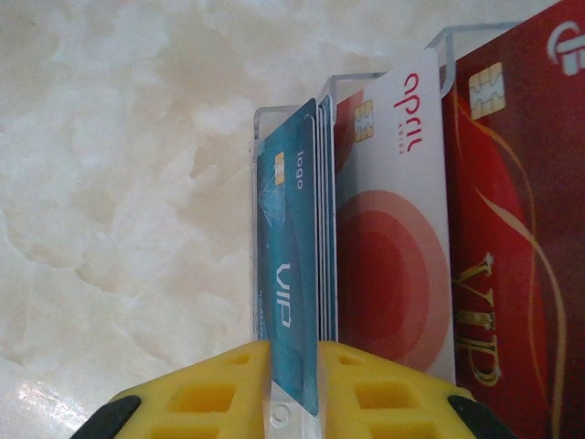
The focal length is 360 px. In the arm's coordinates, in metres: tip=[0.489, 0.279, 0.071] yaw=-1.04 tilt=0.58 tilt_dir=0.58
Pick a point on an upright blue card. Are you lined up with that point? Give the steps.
Upright blue card: pixel (291, 274)
Where the gripper would land: (296, 348)
Offset right in the picture ≈ -0.001 m
Offset up in the picture ≈ 0.022 m
Picture right, in the arm's axes = (cos(yaw), sin(yaw)) = (cos(-1.04), sin(-1.04)) = (0.506, -0.862)
Picture up, in the arm's axes = (-sin(yaw), cos(yaw)) = (0.862, 0.506)
Move = offset right × picture right + offset up × picture up = -0.001 × (0.506, -0.862) + 0.022 × (0.862, 0.506) = (0.018, 0.012) m
Target = tip + move = (0.489, 0.279) + (0.018, 0.012) = (0.507, 0.291) m
Distance to move = √(0.018² + 0.012²) = 0.022 m
Lined up (within 0.02 m)? 0.022 ≥ 0.02, so no
